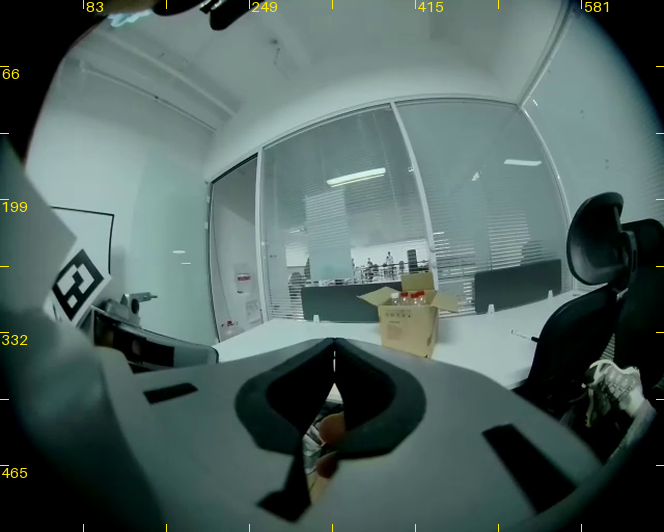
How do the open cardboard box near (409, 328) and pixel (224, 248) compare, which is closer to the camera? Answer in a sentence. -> The nearer one is the open cardboard box near (409, 328).
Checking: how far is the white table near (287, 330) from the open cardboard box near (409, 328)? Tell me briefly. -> Close to 72.2 cm.
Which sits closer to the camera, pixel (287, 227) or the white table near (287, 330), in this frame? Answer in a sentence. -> It's the white table near (287, 330).
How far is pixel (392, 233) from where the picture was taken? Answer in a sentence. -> The camera is 94.3 cm from pixel (392, 233).
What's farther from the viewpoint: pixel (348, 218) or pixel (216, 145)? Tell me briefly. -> Looks like pixel (216, 145).
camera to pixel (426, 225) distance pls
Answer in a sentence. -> I'd say 83.8 cm.
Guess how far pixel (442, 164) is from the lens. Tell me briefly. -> Estimated at 80.2 cm.
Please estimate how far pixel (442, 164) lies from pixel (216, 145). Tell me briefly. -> About 265.1 cm, straight-line.
